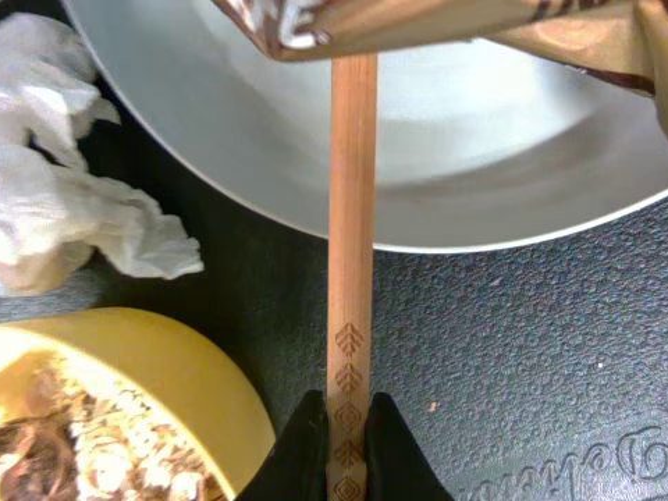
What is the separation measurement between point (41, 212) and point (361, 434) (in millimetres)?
92

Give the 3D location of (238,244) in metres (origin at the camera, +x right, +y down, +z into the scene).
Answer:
(-0.030, -0.002, 0.140)

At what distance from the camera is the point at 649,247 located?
0.113 m

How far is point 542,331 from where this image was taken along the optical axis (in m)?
0.125

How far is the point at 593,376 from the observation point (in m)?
0.124

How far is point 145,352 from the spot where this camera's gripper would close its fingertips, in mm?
55

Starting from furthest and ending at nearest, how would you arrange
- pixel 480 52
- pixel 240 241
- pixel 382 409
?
pixel 240 241 → pixel 480 52 → pixel 382 409

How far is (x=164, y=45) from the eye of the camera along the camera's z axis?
0.400 feet

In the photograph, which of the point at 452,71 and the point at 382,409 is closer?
the point at 382,409

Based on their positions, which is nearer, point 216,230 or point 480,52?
point 480,52

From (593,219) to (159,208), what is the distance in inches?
4.79

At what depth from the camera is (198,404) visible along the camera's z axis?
11.4 centimetres

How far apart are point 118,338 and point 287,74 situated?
0.274 feet

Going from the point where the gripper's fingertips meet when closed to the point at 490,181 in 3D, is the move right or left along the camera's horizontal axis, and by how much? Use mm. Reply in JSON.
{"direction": "right", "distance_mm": 38}

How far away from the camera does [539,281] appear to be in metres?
0.122

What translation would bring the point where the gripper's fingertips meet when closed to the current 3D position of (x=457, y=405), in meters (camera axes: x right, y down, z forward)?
(0.036, 0.012, 0.041)

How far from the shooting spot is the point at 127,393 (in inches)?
5.78

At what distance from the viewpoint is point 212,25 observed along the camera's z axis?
124 millimetres

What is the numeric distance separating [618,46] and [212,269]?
0.392 ft

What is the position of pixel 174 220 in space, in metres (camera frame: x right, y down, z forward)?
(-0.049, -0.009, 0.139)

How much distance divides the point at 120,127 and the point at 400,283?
9.9 centimetres

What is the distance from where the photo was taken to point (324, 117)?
0.123 meters

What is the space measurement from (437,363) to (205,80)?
0.105 metres

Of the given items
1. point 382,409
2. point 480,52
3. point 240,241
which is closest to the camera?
point 382,409

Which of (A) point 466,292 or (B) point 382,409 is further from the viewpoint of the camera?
(A) point 466,292

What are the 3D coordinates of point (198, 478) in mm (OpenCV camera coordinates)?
(-42, 70, 139)

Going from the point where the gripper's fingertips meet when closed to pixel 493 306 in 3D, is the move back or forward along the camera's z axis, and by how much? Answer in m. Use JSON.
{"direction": "forward", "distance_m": 0.031}
